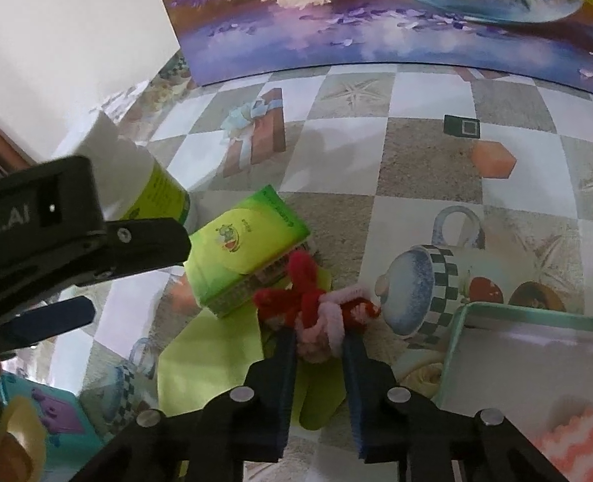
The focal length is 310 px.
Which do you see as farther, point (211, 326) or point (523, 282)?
point (211, 326)

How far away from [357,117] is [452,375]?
17.6cm

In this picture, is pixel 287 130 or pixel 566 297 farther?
pixel 287 130

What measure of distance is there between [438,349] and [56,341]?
1.001 feet

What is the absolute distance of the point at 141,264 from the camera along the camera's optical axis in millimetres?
94

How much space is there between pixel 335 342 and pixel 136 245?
0.084m

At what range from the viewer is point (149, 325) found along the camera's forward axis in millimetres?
182

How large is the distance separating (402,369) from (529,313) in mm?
61

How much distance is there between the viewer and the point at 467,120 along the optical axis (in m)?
0.173

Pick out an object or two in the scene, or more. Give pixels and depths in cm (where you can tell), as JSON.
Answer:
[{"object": "teal tray", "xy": [461, 328]}, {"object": "green tissue pack", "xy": [245, 263], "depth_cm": 14.2}, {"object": "teal toy", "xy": [55, 418]}, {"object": "lime green cloth", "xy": [210, 353], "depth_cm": 15.0}, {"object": "flower painting", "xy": [411, 2], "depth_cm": 18.0}]

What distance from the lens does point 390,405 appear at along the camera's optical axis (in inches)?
2.76

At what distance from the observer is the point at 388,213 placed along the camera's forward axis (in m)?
0.162

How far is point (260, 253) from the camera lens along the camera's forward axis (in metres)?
0.142

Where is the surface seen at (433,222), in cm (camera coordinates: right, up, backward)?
(7.2, 1.0, -15.0)

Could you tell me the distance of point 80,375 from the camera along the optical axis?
0.184 meters

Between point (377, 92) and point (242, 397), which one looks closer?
point (242, 397)

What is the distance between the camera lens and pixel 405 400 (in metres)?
0.071

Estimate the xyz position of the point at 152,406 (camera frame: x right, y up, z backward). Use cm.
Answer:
(-9.0, -9.9, -15.4)
